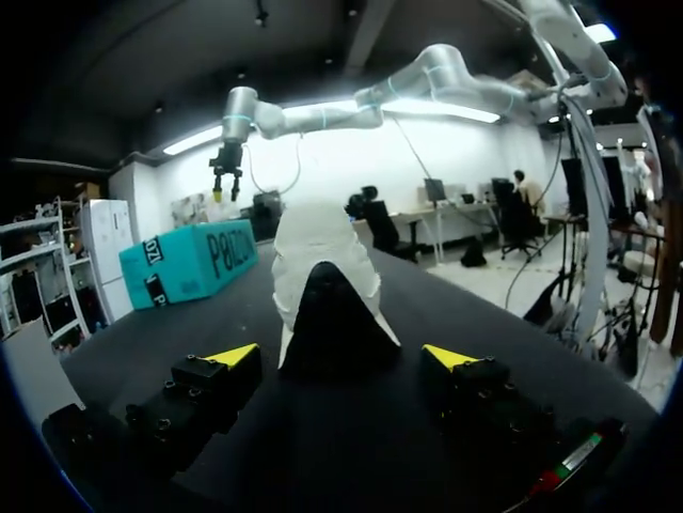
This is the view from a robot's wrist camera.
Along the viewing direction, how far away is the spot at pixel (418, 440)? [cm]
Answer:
Maybe 8.1 cm.
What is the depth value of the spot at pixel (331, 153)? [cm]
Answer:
Around 316.4 cm.
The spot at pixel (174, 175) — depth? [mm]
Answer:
2866 mm or so.
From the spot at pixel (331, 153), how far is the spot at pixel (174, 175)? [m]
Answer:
It's about 2.735 m.
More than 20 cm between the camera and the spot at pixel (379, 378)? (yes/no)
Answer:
no
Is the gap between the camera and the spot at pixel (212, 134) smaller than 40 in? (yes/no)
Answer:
no
